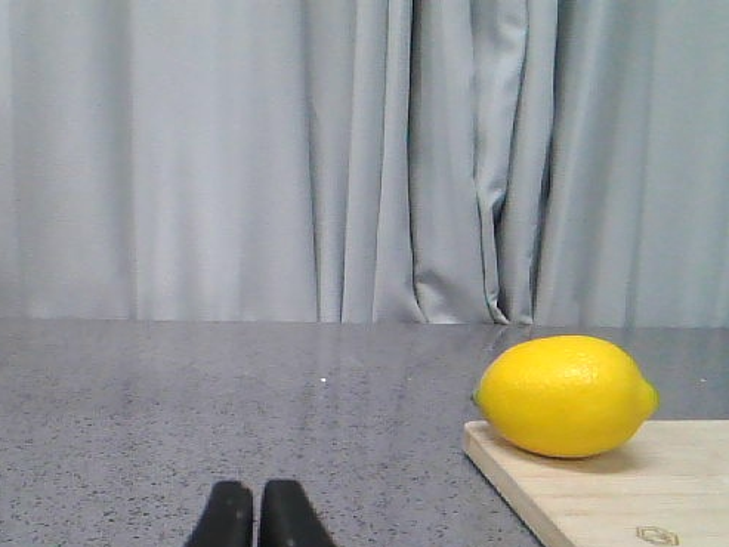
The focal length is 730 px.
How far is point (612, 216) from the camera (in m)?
0.799
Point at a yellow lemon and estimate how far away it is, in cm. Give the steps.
Position in the image: (561, 395)
Endpoints: (516, 445), (615, 346)
Apparent size = sqrt((615 - 516)^2 + (445 - 346)^2) = 140 px
Real size ≈ 7.4 cm
Distance = focal length * real size / apparent size = 730 * 7.4 / 140 = 38.6 cm
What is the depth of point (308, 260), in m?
0.779
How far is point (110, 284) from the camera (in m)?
0.779
